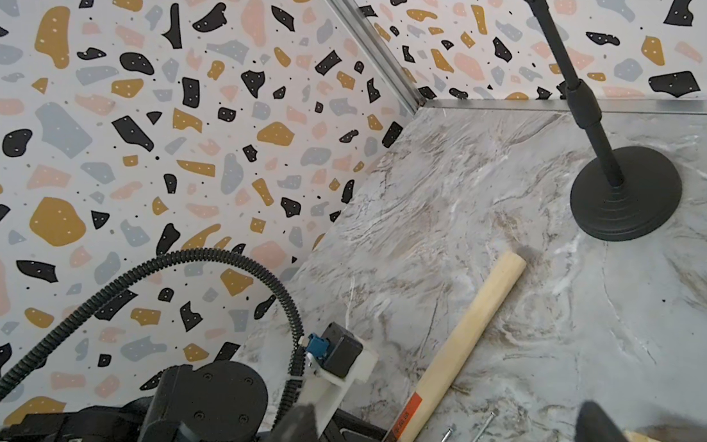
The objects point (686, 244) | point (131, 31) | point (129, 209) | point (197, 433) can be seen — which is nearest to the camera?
point (197, 433)

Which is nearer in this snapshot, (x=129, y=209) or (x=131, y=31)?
(x=131, y=31)

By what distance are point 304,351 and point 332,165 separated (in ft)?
1.763

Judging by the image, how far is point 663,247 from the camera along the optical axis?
0.367 m

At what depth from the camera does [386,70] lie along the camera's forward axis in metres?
0.868

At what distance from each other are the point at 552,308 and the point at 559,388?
76mm

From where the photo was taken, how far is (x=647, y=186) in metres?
0.393

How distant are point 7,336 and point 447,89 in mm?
756

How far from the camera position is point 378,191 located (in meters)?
0.784

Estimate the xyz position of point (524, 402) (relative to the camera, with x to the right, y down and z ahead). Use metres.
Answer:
(0.159, 0.156, 0.389)

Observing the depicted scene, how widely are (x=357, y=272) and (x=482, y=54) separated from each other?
0.384 metres

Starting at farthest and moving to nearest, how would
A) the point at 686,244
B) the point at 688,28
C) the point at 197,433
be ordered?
the point at 688,28 > the point at 686,244 > the point at 197,433

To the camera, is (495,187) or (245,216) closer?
(495,187)

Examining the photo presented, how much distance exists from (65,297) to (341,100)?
513 millimetres

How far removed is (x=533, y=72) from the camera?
61.3 centimetres

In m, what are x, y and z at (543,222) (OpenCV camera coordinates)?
(0.229, 0.002, 0.484)

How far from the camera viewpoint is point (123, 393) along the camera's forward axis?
801mm

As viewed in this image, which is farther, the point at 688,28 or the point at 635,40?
the point at 635,40

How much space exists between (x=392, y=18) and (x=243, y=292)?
0.532 m

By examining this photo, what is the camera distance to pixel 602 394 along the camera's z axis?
34.3 centimetres

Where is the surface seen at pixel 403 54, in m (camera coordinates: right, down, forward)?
(0.101, -0.305, 0.823)

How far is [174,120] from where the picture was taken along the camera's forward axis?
749 millimetres

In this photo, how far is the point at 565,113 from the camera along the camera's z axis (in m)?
0.564
